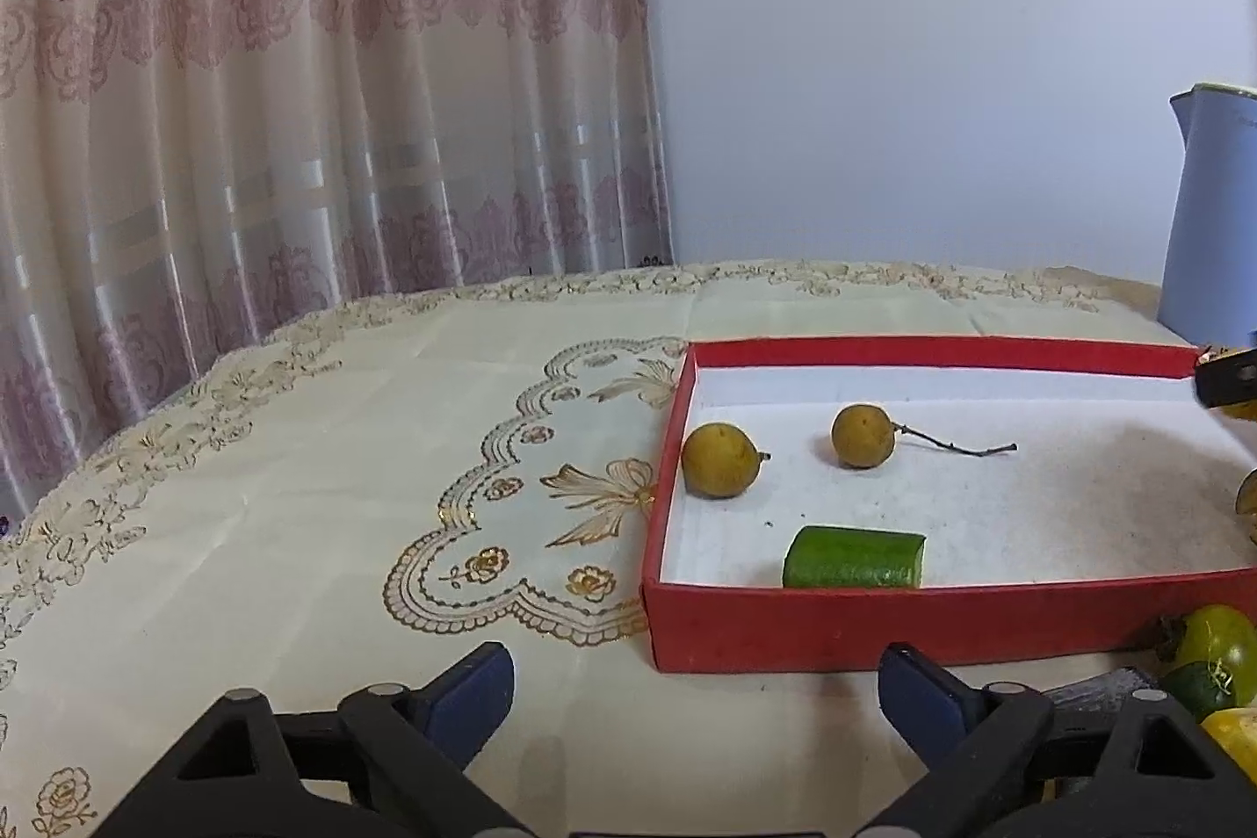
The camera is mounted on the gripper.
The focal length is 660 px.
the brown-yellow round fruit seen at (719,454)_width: 30 mm
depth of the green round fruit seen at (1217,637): 137 mm
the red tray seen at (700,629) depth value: 175 mm
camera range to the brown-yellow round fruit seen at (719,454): 249 mm
